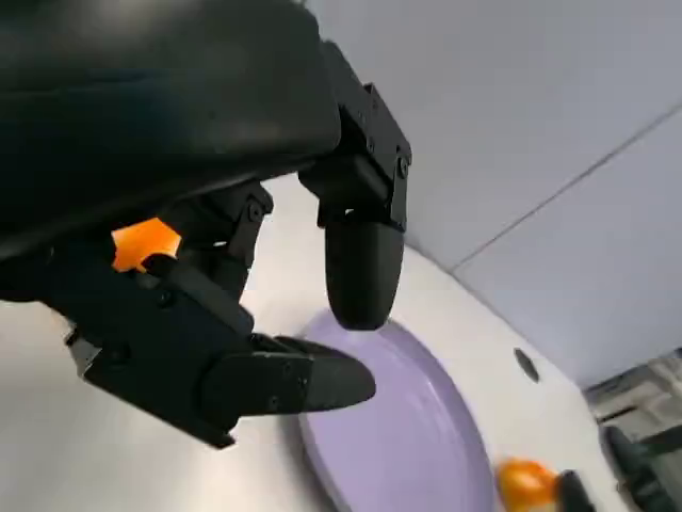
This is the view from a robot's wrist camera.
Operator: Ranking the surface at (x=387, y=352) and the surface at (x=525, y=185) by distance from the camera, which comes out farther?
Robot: The surface at (x=525, y=185)
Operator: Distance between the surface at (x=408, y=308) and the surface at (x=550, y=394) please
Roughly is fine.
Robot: 268 mm
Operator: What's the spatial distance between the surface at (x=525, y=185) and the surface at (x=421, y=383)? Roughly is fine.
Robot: 344 mm
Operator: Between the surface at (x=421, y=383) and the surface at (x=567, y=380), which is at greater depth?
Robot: The surface at (x=567, y=380)
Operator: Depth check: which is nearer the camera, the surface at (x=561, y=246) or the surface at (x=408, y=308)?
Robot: The surface at (x=408, y=308)
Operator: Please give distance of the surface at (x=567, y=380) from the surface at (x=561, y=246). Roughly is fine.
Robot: 224 mm
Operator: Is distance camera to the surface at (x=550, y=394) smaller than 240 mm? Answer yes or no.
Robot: No
